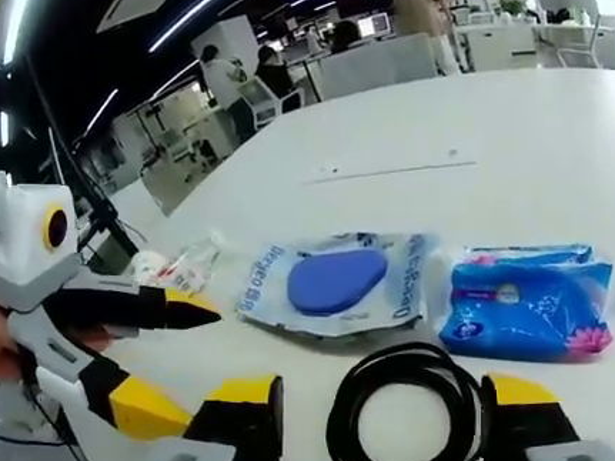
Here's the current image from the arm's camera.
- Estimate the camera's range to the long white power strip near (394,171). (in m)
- Estimated at 0.43 m.
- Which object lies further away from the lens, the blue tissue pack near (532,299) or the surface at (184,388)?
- My answer is the surface at (184,388).
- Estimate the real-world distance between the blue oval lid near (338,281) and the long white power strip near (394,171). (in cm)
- About 23 cm apart.
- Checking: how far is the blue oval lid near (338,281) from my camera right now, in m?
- Maybe 0.28 m.
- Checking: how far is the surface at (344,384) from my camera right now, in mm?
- The depth is 204 mm.
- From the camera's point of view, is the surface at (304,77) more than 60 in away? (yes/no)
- Yes
